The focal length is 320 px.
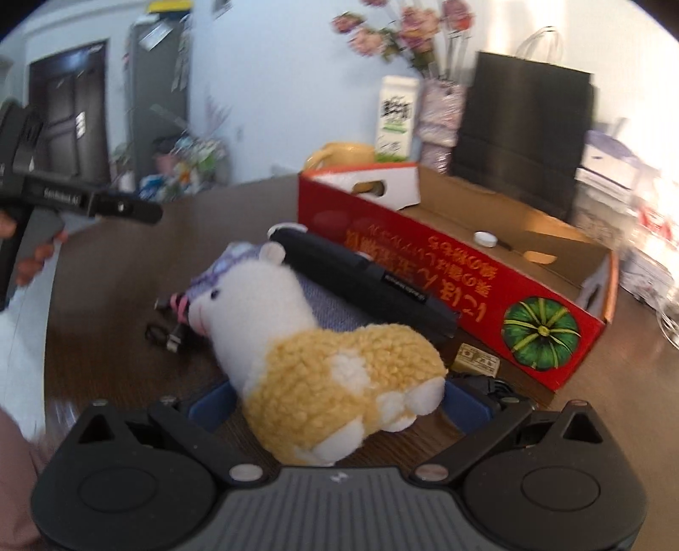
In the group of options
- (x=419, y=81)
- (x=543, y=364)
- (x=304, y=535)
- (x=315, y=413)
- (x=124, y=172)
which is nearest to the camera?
(x=304, y=535)

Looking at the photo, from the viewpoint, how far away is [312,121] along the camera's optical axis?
1035mm

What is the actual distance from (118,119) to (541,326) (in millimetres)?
4092

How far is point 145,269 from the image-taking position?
0.285 metres

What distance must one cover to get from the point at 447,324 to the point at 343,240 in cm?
16.4

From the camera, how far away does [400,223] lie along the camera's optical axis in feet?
0.820

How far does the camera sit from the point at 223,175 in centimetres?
181.4

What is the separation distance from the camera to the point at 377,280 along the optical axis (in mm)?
193

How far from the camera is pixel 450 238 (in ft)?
0.718

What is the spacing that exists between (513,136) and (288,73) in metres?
1.023

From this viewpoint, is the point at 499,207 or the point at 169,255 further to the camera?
the point at 499,207

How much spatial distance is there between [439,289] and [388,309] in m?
0.079

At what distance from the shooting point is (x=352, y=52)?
771mm

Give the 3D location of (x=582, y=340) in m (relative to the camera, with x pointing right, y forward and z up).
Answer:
(0.161, 0.164, -0.023)

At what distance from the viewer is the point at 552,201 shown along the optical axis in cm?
44.3

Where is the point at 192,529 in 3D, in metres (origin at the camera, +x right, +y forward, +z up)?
(-0.024, 0.037, -0.036)

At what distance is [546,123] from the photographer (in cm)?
39.6

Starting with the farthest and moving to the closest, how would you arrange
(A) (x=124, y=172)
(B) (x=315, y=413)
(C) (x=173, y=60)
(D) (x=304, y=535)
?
(A) (x=124, y=172), (C) (x=173, y=60), (B) (x=315, y=413), (D) (x=304, y=535)

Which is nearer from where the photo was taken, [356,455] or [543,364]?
[356,455]

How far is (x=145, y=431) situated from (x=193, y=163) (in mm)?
1875

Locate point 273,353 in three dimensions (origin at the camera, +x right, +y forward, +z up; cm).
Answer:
(-2.7, 12.5, -1.9)

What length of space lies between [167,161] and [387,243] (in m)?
2.396

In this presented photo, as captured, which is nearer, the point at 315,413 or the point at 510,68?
the point at 315,413
